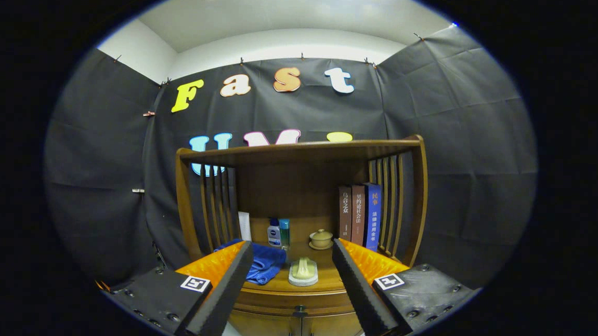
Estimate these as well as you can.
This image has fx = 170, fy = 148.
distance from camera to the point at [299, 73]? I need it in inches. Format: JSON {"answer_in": 47.2}
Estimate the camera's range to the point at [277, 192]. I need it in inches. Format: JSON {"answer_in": 26.0}
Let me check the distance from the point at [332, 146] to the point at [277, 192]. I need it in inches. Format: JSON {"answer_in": 16.1}
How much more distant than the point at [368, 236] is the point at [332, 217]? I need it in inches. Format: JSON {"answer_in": 7.5}
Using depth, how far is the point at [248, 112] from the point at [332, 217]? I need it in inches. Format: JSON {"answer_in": 36.9}
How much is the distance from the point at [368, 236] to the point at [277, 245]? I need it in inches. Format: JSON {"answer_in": 13.4}
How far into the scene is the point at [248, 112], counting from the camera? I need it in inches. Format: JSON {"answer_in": 42.8}
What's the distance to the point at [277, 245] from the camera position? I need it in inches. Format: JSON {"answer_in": 23.0}
